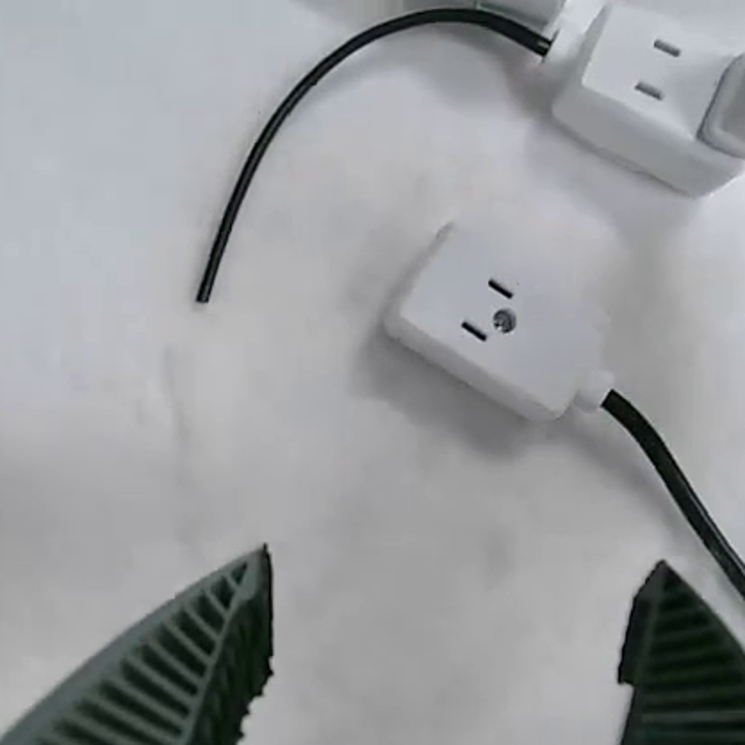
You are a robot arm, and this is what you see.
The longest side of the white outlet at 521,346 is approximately 2.1 in.
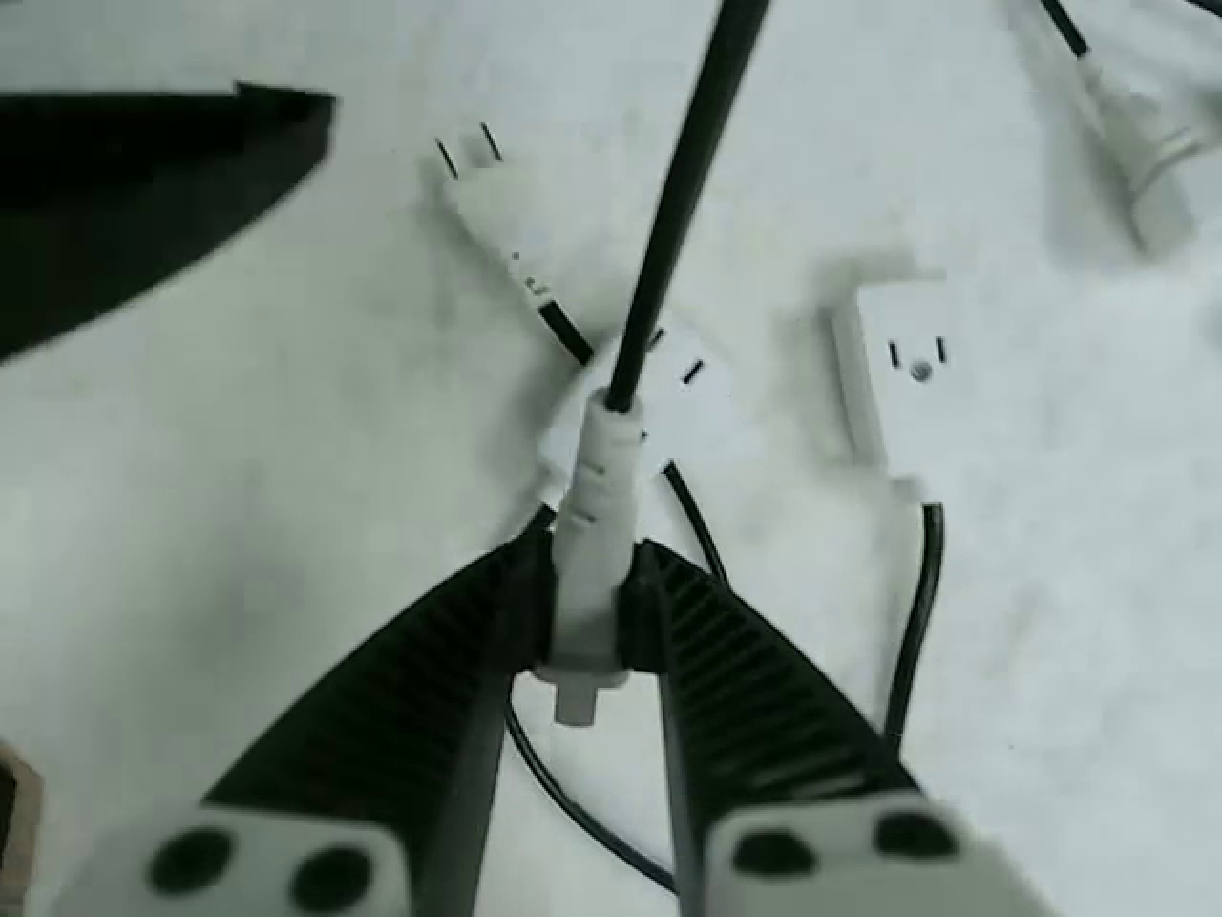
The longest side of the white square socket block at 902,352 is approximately 1.9 in.
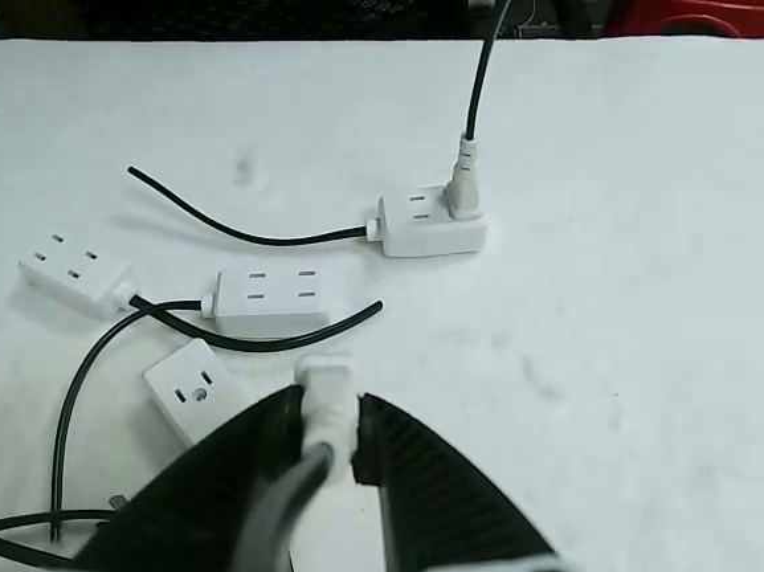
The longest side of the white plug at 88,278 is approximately 2.0 in.
